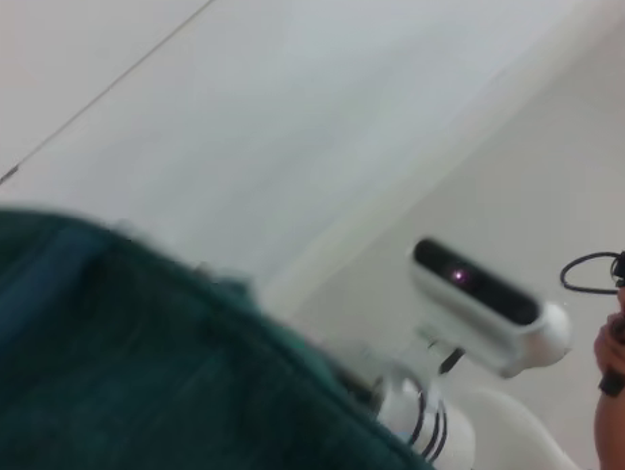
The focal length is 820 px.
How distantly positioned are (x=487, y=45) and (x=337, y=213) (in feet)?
1.06

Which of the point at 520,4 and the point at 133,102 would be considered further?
the point at 520,4

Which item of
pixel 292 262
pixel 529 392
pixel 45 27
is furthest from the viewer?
pixel 529 392

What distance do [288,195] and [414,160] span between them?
1.221ft

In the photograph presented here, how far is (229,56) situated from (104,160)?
0.13 meters

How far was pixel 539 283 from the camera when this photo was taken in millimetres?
1586

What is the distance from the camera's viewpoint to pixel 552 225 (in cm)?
161.5

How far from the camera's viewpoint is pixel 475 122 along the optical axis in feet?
4.75

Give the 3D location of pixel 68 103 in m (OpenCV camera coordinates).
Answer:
(-0.172, -0.093, 0.580)

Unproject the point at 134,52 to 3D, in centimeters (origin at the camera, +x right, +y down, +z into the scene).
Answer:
(-12.7, -13.0, 58.8)

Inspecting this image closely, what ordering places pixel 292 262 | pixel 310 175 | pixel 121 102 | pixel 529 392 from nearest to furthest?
1. pixel 121 102
2. pixel 310 175
3. pixel 292 262
4. pixel 529 392

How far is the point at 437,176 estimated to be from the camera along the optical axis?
1.58 m

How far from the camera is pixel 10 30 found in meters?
0.49

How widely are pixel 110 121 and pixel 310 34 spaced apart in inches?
8.53

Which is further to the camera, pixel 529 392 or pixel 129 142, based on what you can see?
pixel 529 392

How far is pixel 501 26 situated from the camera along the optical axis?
1126 mm

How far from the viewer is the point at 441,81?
1.13 m

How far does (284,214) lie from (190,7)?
0.51 metres

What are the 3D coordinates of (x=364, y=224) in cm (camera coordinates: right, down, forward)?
(9.1, -1.9, 144.2)

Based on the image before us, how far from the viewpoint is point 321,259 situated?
1414mm

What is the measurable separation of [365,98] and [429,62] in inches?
4.71

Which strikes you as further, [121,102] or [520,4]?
[520,4]

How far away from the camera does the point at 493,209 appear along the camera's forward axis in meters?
1.63
